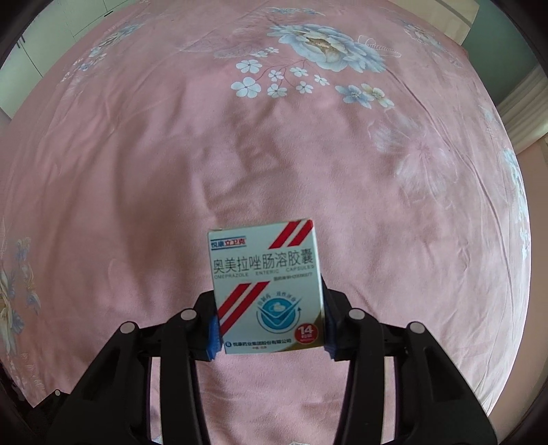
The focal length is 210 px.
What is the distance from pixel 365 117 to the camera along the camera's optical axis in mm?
208

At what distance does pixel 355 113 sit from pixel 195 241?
0.221 m

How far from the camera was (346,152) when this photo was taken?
0.629ft

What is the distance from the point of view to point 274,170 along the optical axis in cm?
18.0

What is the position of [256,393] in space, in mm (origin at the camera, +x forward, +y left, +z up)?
(131, 13, -140)

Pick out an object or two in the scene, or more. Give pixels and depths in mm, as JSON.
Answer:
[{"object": "omeprazole capsule box", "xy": [267, 291], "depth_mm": 79}]

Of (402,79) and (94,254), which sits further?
(402,79)

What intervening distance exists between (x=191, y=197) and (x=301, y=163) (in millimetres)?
102

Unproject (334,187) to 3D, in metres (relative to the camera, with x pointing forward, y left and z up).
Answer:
(0.180, -0.056, 0.033)

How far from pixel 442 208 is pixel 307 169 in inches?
6.72

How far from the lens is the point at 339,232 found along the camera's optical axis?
0.170 m

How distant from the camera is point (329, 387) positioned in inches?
5.38

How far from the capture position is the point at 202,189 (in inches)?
6.75

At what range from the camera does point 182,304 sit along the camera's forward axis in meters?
0.149

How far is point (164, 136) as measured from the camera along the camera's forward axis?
0.186 metres

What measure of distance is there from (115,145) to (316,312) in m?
0.261

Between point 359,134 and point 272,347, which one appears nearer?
point 272,347
